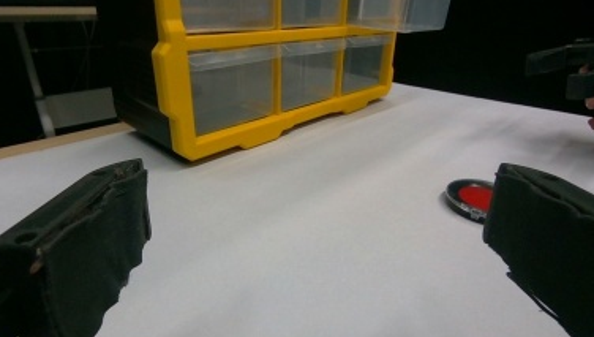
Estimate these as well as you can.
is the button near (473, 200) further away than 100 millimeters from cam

Yes.

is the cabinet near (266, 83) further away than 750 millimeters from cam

No.

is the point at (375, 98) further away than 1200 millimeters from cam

No.

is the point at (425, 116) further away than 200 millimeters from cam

Yes.

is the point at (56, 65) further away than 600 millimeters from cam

Yes.

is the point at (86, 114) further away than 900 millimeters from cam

Yes.

